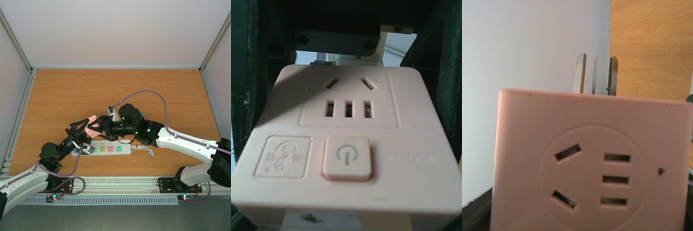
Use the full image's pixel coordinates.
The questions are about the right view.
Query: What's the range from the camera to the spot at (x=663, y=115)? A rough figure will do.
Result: about 0.06 m
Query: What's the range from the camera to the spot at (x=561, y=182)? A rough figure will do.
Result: about 0.06 m
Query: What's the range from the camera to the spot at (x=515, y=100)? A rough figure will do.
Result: about 0.06 m
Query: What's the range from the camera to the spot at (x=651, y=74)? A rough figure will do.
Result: about 0.38 m
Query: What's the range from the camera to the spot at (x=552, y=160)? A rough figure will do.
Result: about 0.06 m
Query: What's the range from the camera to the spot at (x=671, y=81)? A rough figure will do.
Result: about 0.34 m
